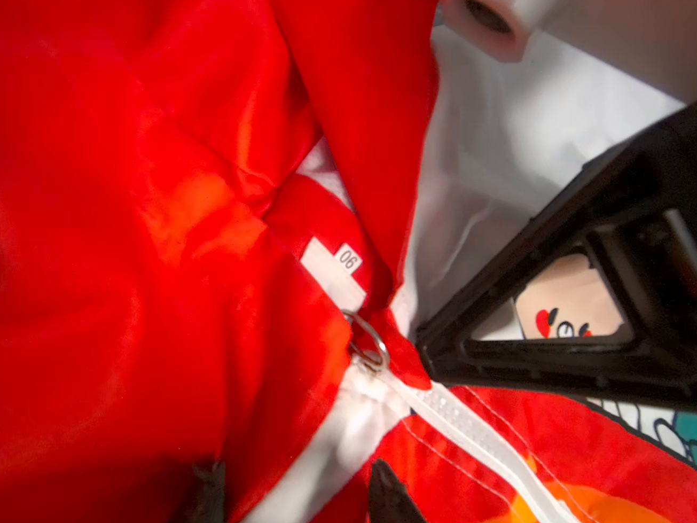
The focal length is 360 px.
(1) How far from the camera would you say the surface at <125, 478> is? Give it in cm. Digits only.
Solution: 8.3
(2) How far from the camera would you say the surface at <138, 178> is? Give it in cm. Digits only.
Solution: 9.2
(3) How far from the camera would you say the surface at <315, 195> is? Give it in cm. Digits only.
Solution: 11.7
(4) How far from the camera would you say the surface at <399, 229> is? Give it in cm. Digits only.
Solution: 12.0
(5) How far from the camera would you say the white zipper located at <500, 454> is? Give it in cm. Digits only.
Solution: 14.2
(6) How far from the camera would you say the surface at <239, 12> is? Give it in cm. Digits only.
Solution: 10.8
